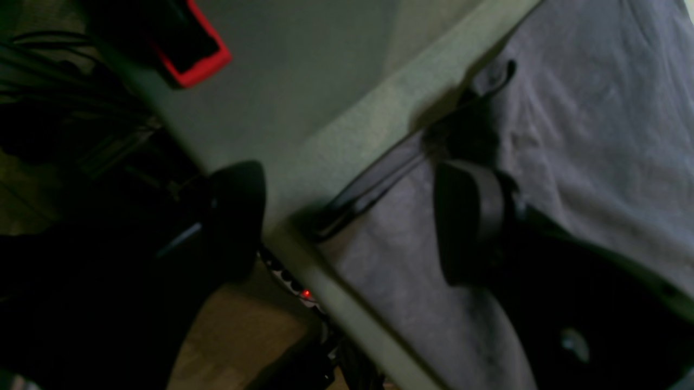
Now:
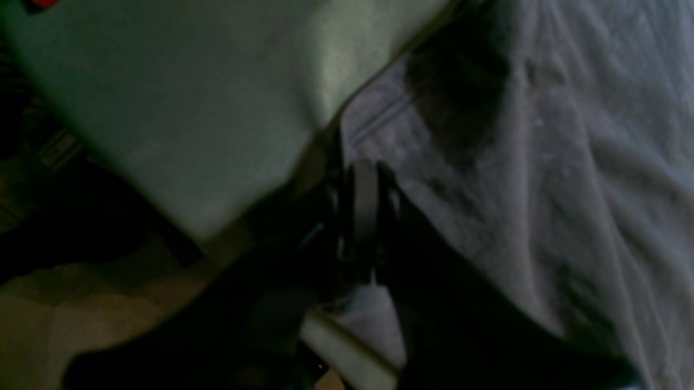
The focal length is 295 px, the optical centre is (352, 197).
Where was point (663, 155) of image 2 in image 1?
[622, 198]
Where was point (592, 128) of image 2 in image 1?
[563, 177]
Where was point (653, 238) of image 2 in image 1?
hidden
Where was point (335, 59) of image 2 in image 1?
[376, 128]
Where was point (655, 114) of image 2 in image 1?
[614, 167]
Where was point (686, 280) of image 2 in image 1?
hidden
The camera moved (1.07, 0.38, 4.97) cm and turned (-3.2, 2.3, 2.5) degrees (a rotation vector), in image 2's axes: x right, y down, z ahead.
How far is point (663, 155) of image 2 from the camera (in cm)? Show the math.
In image 1: (622, 198)
Lens distortion: too large to triangulate
Depth by eye ≈ 14.3 cm
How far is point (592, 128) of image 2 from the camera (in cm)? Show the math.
In image 1: (563, 177)
Lens distortion: small
With the camera's turn undone = (563, 177) rotated by (3.2, -2.3, -2.5) degrees = (545, 152)
Disparity in x = 545 − 592 = -47 px
Pixels from centre = 545 − 352 = 193 px
Depth = (focal length × move right − pixels from centre × move ahead) ÷ disparity = (295 × 1.07 − 193 × 4.97) ÷ (-47) = (315.65 − 959.21) ÷ (-47) = -643.56 ÷ (-47) = 13.7 cm
